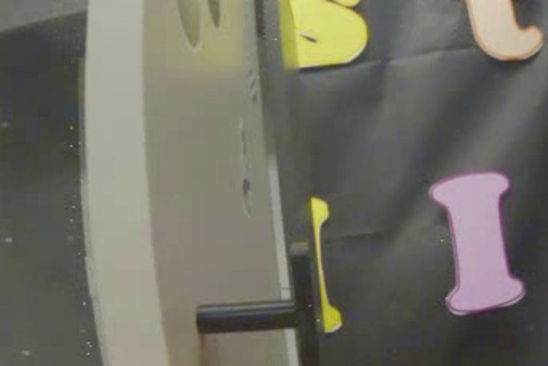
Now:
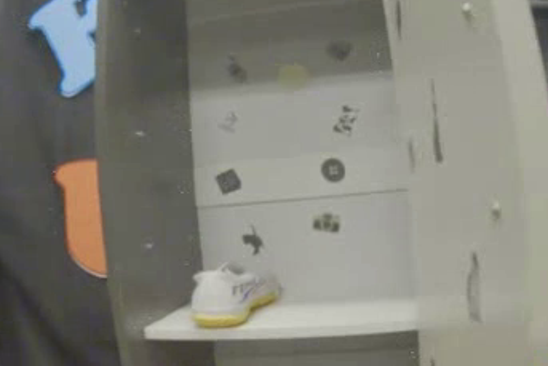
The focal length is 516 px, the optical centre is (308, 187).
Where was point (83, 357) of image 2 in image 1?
out of view
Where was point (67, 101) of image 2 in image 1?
out of view
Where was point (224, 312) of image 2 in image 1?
out of view
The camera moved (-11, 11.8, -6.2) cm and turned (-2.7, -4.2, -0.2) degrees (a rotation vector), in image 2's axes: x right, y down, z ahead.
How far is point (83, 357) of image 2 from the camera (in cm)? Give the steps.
Same point in image 1: out of view, so can't triangulate
Depth by eye ≈ 104.1 cm
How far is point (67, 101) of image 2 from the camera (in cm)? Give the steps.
Same point in image 1: out of view, so can't triangulate
Depth by eye ≈ 111.7 cm
